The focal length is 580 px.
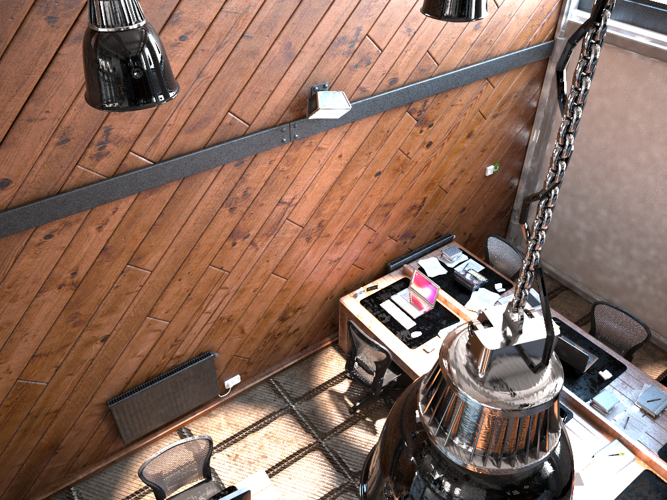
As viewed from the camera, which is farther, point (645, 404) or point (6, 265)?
point (645, 404)

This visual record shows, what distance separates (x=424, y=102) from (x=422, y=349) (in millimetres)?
2387

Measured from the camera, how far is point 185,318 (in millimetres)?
5125

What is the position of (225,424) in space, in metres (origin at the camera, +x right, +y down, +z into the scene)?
(-1.09, 1.76, 5.80)

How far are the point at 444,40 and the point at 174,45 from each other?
8.52 feet

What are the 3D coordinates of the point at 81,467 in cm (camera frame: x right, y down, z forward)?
(-232, 200, 531)

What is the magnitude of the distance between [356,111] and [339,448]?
3.19 meters

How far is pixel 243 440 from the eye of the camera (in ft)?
18.6

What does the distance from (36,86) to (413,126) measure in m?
3.37

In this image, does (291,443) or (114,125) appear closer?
(114,125)

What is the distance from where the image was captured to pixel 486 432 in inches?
37.2

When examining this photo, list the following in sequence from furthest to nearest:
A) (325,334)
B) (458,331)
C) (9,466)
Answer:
1. (325,334)
2. (9,466)
3. (458,331)

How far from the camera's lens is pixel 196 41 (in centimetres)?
387

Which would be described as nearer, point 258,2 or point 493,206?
point 258,2

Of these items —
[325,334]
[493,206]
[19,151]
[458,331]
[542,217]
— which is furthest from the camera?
[493,206]

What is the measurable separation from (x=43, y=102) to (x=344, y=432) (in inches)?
157

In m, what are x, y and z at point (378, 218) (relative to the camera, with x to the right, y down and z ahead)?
(0.47, -0.33, 6.04)

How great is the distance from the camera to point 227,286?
5.23m

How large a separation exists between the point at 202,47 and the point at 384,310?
10.6 feet

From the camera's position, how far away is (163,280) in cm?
476

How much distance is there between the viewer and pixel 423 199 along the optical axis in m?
6.34

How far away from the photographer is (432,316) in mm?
5964

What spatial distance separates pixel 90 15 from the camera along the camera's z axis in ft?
8.25
